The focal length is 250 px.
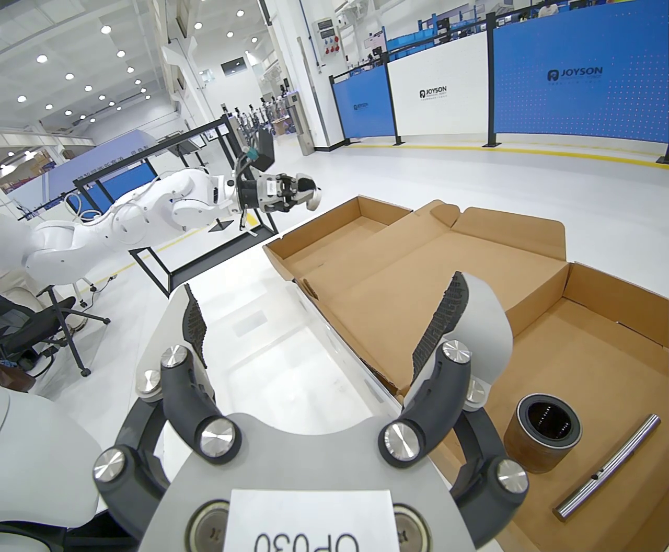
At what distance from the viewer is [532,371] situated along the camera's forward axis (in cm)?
30.3

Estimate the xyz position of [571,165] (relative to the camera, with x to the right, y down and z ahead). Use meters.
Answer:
(2.043, -0.844, 1.837)

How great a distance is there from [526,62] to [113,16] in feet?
18.482

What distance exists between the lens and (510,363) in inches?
12.56

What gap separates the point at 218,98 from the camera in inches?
201.12

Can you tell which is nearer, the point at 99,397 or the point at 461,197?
the point at 99,397

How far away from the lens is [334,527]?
4.8cm

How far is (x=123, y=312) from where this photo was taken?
2.348 m

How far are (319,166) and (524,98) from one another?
8.962 feet

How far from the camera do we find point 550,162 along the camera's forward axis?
198.1 centimetres

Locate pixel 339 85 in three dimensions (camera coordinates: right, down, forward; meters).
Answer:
(0.361, -3.106, 4.137)

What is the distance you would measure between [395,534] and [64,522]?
0.522 metres

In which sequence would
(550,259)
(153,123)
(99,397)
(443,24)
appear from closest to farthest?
(550,259), (99,397), (443,24), (153,123)

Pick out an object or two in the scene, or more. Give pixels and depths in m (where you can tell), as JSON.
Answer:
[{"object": "brown cylindrical bushing", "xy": [548, 431], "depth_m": 0.219}, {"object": "steel rod", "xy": [606, 465]}]

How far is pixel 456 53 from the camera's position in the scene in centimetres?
252.5

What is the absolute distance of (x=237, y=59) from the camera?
4954mm

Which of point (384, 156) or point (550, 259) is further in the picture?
point (384, 156)

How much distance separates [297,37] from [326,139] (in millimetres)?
1545
